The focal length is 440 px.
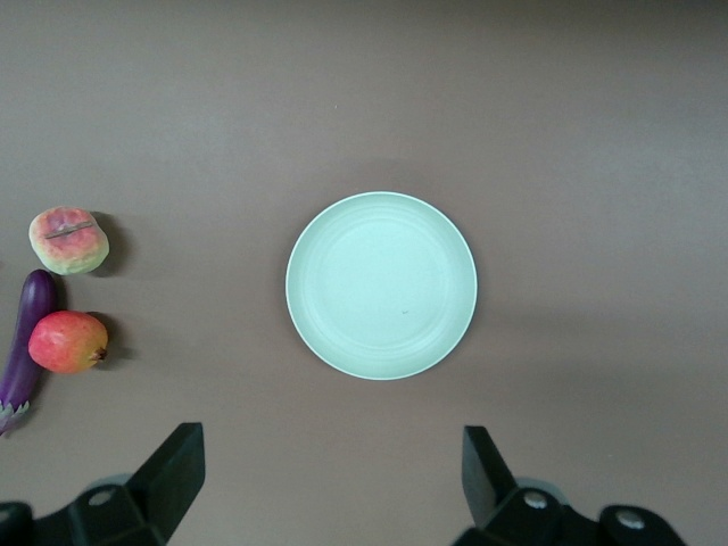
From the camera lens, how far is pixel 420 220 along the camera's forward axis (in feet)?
1.72

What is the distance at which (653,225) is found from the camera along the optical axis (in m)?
0.52

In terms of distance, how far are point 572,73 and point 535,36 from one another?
0.197ft

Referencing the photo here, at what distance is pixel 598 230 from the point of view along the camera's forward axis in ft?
1.73

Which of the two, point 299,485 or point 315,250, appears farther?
point 299,485

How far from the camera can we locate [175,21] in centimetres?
51.8

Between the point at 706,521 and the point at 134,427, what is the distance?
2.525ft

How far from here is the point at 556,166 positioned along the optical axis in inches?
20.43

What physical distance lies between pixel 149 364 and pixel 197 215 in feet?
0.69

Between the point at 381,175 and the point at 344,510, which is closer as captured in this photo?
the point at 381,175

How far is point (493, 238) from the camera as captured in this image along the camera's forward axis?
1.755ft

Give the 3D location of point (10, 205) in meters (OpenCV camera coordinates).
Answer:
(-0.458, -0.089, 0.560)

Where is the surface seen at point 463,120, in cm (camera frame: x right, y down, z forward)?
(11.4, -18.2, 51.7)

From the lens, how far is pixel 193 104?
53.0 cm

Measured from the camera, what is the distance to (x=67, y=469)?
0.61 meters

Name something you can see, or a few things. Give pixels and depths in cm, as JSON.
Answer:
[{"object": "green plate", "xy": [381, 284], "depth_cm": 54.5}]

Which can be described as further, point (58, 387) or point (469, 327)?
point (58, 387)

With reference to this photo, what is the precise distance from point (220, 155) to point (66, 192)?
20.7 centimetres
